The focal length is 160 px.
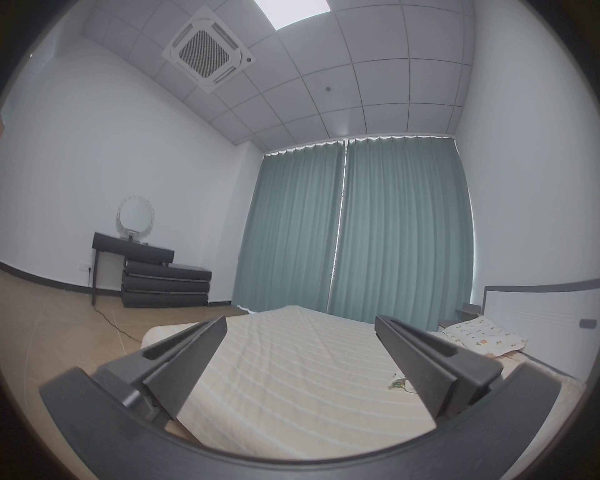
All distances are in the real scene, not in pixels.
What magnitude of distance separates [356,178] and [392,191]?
20.58 inches

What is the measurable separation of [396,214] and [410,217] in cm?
16.8

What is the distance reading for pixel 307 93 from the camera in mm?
1598

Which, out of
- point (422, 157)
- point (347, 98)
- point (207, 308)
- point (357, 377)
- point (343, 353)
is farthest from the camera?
point (207, 308)

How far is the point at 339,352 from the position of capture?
77.7 cm

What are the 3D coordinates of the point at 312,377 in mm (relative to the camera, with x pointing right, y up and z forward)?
(56, -558, 532)

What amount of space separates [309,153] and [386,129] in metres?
1.282

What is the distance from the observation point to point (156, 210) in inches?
68.81

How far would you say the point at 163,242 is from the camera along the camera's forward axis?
188.3 centimetres

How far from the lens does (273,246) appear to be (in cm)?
243.9

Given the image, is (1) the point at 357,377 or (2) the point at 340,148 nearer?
(1) the point at 357,377

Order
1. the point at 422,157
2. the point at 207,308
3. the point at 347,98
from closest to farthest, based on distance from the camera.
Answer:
1. the point at 347,98
2. the point at 422,157
3. the point at 207,308

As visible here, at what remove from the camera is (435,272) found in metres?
1.467

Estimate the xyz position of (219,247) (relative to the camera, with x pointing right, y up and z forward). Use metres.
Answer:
(-1.234, -0.117, 2.384)

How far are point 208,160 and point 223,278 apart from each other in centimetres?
199.5

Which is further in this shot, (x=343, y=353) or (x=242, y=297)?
(x=242, y=297)

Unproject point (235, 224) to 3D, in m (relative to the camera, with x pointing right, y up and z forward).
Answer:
(-1.054, 0.253, 2.620)

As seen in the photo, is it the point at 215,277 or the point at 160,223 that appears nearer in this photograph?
the point at 160,223

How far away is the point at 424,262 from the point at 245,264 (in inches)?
99.71

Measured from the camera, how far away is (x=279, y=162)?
2.803 metres

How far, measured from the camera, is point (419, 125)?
160.8cm

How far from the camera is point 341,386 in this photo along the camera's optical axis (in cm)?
48.1

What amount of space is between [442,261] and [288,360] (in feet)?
6.156
